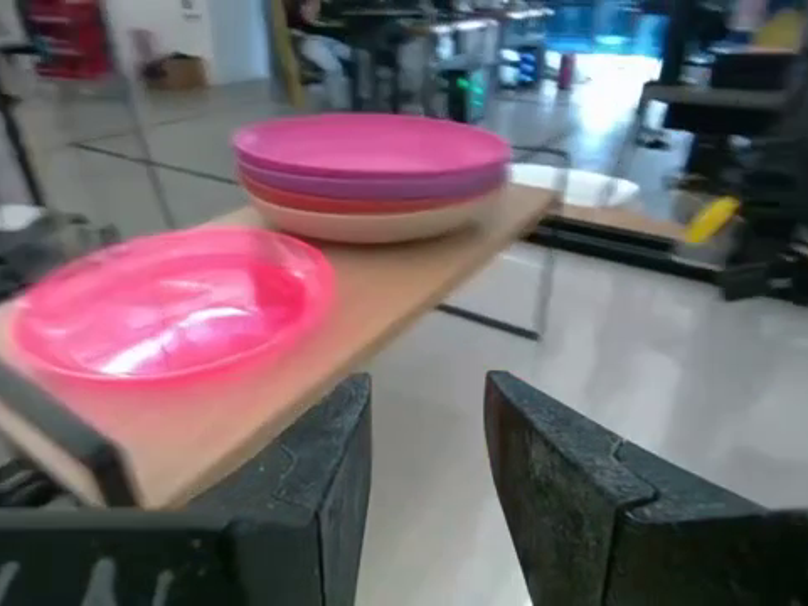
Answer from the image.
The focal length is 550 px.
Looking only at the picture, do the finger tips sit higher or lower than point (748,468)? Higher.
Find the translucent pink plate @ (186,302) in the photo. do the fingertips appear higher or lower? Lower.
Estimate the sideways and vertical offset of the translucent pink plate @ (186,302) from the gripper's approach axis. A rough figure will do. 0.12 m to the left; 0.05 m down.
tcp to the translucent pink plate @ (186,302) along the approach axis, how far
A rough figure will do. 0.19 m.
